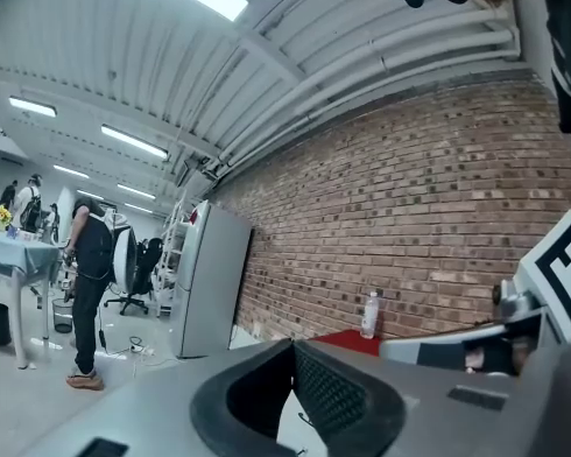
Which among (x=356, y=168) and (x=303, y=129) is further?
(x=303, y=129)

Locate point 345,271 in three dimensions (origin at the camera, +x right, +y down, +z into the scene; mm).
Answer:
(372, 258, 1025)

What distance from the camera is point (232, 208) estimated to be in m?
2.626

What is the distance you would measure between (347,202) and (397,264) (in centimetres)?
54.2

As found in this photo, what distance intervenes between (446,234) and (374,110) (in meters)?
1.179

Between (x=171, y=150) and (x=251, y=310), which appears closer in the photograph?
(x=251, y=310)

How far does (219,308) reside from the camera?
5.077 ft

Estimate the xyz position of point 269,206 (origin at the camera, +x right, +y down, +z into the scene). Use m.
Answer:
(-0.168, -0.232, 1.880)

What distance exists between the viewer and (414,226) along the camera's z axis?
81.6 centimetres

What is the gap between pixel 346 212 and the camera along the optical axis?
45.74 inches

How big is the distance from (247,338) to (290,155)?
6.426 ft

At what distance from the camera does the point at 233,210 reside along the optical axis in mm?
2583

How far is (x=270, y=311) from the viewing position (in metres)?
1.368

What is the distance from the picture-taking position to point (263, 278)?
157.1cm

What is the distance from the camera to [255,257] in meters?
1.771

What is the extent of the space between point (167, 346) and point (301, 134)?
8.890ft

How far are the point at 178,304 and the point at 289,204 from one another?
1417 millimetres

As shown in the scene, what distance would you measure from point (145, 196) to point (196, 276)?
4.919m

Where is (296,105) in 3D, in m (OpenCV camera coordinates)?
(0.113, -1.337, 1.738)

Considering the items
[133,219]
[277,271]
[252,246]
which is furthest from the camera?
[133,219]

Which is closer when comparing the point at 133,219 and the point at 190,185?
the point at 190,185

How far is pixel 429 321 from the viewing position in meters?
0.607

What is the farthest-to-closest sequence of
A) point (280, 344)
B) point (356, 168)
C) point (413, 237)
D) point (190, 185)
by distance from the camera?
point (190, 185), point (356, 168), point (413, 237), point (280, 344)
